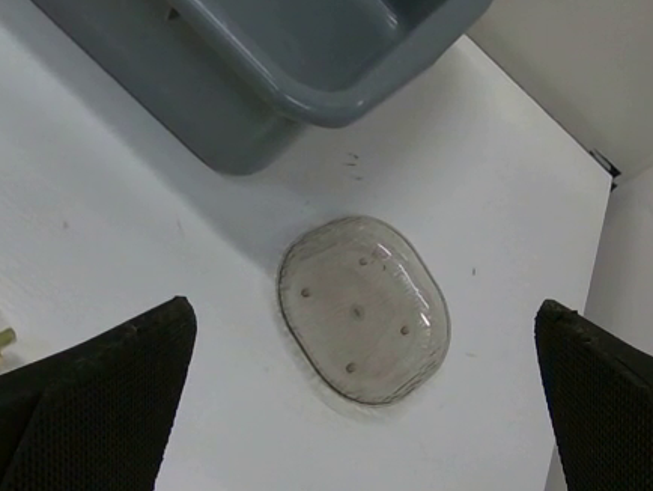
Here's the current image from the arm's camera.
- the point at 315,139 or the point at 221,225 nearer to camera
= point at 221,225
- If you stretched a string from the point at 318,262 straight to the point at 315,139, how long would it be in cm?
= 11.9
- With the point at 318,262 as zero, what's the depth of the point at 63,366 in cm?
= -36.0
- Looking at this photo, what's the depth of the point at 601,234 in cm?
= 72.0
